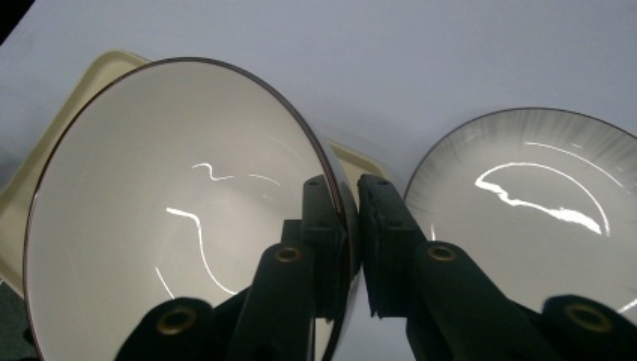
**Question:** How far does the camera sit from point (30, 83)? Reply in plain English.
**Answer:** The camera is 41.3 cm from point (30, 83).

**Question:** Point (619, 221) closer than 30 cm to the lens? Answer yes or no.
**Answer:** Yes.

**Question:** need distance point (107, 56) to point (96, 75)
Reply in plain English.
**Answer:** Around 2.7 cm, point to point.

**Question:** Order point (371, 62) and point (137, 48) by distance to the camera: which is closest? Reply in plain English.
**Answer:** Point (371, 62) is closest.

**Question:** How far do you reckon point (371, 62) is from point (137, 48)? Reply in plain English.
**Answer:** It comes to 28.0 cm.

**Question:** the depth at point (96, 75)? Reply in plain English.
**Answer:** Looks like 38.5 cm.

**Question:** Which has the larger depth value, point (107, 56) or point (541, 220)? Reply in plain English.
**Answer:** Point (107, 56) is more distant.

